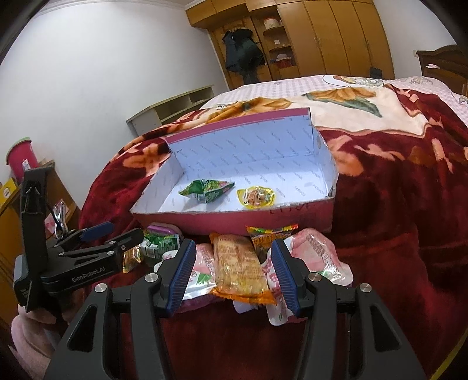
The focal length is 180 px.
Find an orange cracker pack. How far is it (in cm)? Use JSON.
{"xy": [238, 267], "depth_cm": 15.2}
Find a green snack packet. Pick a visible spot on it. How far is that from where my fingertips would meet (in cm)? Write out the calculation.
Where the fingertips would meet: pixel (236, 245), depth ≈ 12.9 cm
Green snack packet: pixel (206, 190), depth ≈ 25.5 cm
Forward = object depth - fingertip depth = 25.5 - 12.9 = 12.6 cm
Right of the fingertips ≈ -4.2 cm
Down from the fingertips ≈ -4.5 cm
Distance = √(forward² + right² + down²) = √(12.6² + (-4.2)² + (-4.5)²) = 14.0 cm
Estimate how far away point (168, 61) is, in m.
1.741
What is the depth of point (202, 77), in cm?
238.9
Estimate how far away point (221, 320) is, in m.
0.140
